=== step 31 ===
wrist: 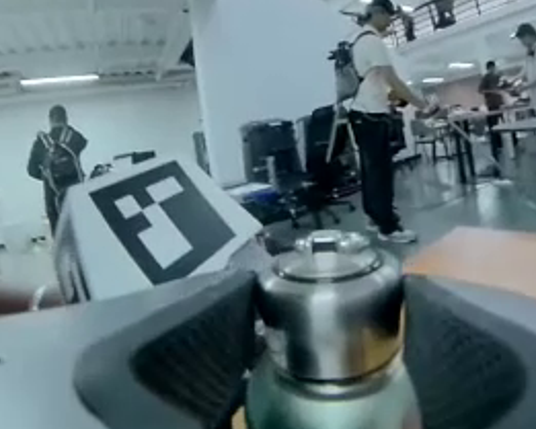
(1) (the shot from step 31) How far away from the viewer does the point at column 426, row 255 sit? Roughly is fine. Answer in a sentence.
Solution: The distance from the camera to the point at column 426, row 255 is 79cm.
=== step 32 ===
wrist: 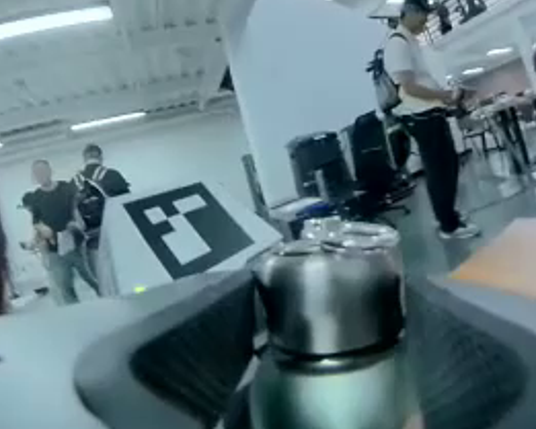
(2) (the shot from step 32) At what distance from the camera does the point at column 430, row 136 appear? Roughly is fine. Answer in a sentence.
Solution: The depth of the point at column 430, row 136 is 175cm.
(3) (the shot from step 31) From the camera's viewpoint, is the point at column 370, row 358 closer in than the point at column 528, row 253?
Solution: Yep.
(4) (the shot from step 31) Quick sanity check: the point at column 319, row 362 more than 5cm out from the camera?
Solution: Yep.
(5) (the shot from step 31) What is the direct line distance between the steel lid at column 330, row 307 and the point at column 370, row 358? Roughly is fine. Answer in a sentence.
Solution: The point at column 370, row 358 lies at a distance from the steel lid at column 330, row 307 of about 2cm.
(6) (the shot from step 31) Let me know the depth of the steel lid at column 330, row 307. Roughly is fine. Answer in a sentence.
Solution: The distance from the camera to the steel lid at column 330, row 307 is 9cm.
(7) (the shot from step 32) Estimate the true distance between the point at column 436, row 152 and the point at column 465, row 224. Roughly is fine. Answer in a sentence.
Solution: distance from the point at column 436, row 152 to the point at column 465, row 224 is roughly 67cm
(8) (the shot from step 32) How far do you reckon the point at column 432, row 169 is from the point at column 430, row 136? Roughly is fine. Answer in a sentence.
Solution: The actual distance between the point at column 432, row 169 and the point at column 430, row 136 is close to 24cm.
